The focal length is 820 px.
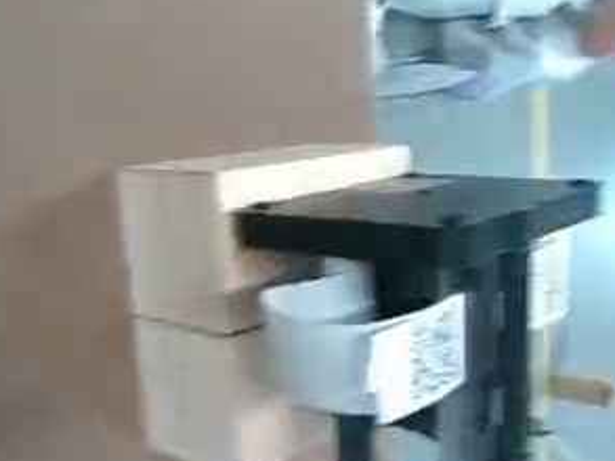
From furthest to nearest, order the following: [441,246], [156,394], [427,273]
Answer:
[156,394]
[427,273]
[441,246]

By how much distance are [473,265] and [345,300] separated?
0.084 metres

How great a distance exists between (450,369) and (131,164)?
0.256 m

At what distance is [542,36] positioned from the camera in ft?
4.390

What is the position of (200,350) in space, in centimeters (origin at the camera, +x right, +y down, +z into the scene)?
(-6.8, 7.7, 51.1)

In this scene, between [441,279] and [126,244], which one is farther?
[126,244]

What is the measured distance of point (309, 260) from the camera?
540 millimetres

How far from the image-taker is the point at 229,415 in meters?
0.502

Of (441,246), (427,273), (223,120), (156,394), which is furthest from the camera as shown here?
(223,120)

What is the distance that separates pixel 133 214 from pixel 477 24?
962mm

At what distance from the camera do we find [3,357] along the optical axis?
19.06 inches

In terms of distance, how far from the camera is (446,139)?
7.372ft

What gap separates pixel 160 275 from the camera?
0.527m

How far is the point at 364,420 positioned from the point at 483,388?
3.04 inches

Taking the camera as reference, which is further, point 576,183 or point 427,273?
point 576,183

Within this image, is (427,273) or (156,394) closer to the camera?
(427,273)

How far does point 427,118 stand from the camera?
7.092 ft

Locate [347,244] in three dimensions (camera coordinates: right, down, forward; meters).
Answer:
(0.021, 0.008, 0.434)

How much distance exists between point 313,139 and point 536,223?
282 millimetres

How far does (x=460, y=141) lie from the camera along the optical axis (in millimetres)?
2309

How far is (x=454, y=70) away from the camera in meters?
1.389

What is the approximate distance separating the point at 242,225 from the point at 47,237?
124 mm

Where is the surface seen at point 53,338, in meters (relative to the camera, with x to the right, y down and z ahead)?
(-0.161, 0.069, 0.510)
